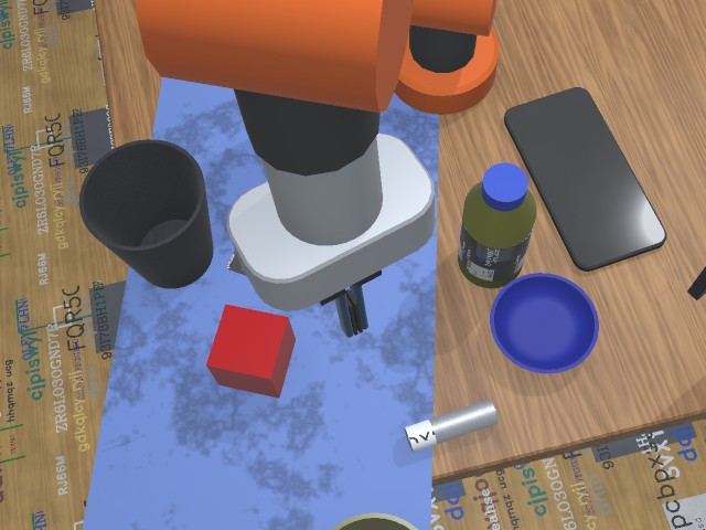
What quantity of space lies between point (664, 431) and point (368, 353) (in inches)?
32.69

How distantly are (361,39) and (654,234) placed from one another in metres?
0.486

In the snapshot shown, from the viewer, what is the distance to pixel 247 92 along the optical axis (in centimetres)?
31.7

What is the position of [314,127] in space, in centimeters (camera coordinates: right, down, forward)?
(-1.4, -5.0, 32.4)

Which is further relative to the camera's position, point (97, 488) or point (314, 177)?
point (97, 488)

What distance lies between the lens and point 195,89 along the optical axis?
2.573 ft

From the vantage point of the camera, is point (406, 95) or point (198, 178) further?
point (406, 95)

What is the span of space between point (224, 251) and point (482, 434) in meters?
0.249

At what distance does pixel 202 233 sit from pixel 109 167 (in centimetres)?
8.3

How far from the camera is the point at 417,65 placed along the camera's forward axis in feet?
2.425

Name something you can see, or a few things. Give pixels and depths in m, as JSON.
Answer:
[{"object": "battery", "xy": [451, 425], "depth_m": 0.629}, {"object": "cube", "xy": [252, 350], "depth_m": 0.629}, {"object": "cup", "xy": [150, 211], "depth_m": 0.709}, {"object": "bottle", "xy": [496, 226], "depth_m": 0.608}]

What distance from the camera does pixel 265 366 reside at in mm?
624

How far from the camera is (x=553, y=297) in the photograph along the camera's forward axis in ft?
2.228

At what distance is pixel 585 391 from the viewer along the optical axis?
0.653 meters

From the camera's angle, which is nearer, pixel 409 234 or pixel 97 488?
pixel 409 234

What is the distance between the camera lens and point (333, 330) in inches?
26.89

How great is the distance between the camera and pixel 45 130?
1634 millimetres

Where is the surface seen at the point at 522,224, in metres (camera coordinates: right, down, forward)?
(0.116, -0.028, 0.611)
